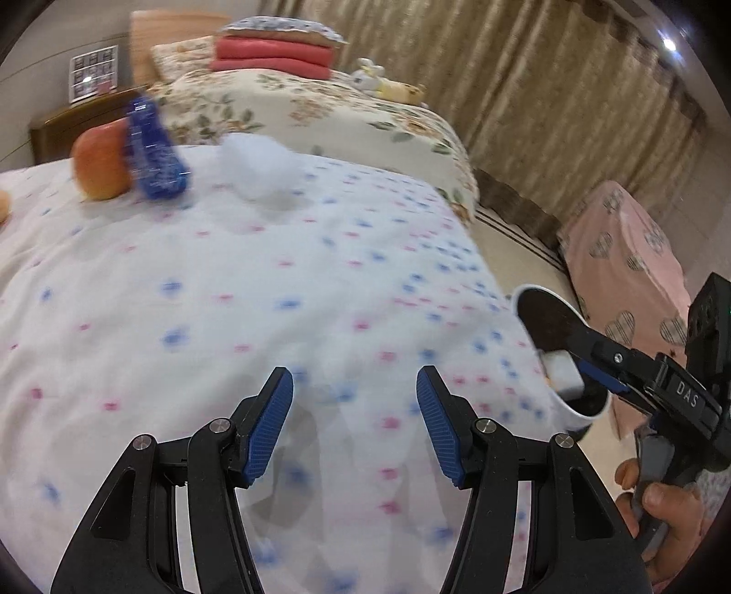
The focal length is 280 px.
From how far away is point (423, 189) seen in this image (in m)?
0.363

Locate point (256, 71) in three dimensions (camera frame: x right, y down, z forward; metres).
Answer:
(-0.386, -0.926, 0.806)

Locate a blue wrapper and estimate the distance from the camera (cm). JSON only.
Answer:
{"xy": [153, 151], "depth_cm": 16.7}

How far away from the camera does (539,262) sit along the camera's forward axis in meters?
1.560

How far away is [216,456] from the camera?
60 millimetres

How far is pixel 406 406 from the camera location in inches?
5.79

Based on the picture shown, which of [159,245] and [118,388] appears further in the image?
[159,245]

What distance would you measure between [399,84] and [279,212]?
1240 millimetres

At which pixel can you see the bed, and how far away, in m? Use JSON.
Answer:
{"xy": [229, 320], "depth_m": 0.152}

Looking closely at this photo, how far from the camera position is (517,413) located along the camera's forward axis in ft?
0.530

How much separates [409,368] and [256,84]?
3.579 feet

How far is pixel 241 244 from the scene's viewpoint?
7.80 inches

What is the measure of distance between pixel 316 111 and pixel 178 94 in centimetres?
64.0

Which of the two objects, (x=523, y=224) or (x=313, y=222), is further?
(x=523, y=224)

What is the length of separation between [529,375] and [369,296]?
14.6cm

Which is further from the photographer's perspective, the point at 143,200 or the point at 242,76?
the point at 242,76

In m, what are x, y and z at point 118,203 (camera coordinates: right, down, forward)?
(-0.224, -0.094, 0.189)

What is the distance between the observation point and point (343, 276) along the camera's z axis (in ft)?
0.664

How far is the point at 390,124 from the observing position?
0.757 metres
